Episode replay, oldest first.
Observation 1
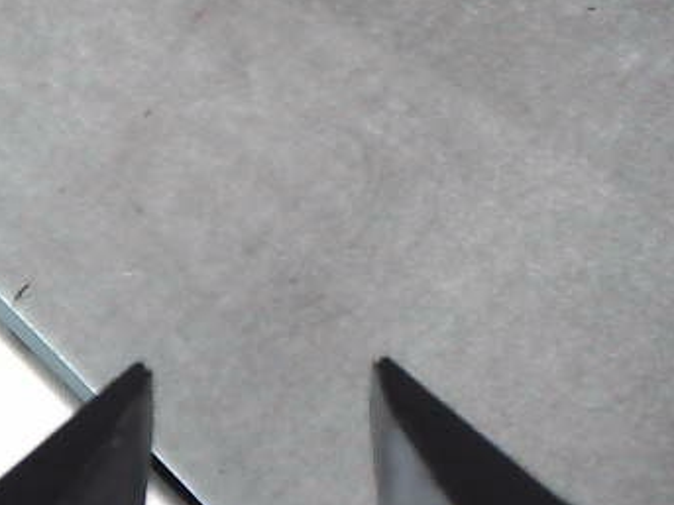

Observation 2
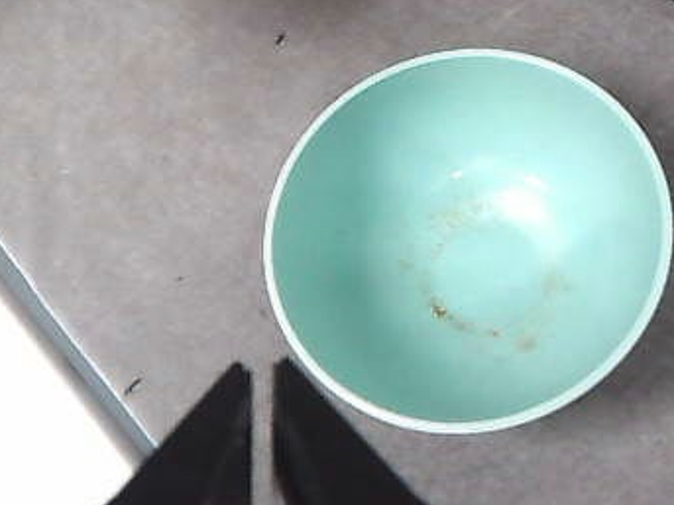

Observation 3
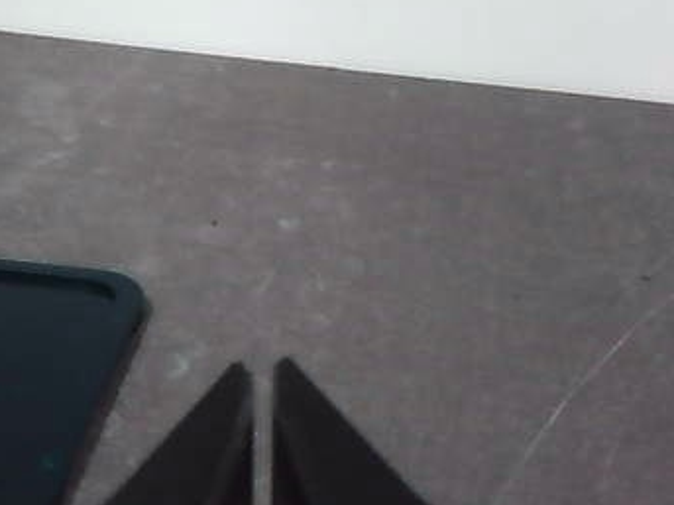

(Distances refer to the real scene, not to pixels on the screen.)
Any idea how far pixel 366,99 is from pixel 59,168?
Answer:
Roughly 25.0 cm in a straight line.
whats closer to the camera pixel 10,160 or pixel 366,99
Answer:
Pixel 10,160 is nearer the lens.
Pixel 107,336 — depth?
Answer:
36.9 cm from the camera.
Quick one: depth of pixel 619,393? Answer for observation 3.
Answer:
Looks like 38.9 cm.
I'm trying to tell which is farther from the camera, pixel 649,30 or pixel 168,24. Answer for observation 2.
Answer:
Pixel 168,24 is more distant.
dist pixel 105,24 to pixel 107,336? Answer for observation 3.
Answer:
approx 41.7 cm
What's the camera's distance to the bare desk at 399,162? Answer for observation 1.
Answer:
Its depth is about 33.2 cm.
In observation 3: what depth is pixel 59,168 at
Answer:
50.9 cm, roughly.
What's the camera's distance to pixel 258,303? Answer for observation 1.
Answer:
Roughly 33.1 cm.
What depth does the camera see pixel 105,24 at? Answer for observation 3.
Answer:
Somewhere near 70.7 cm.
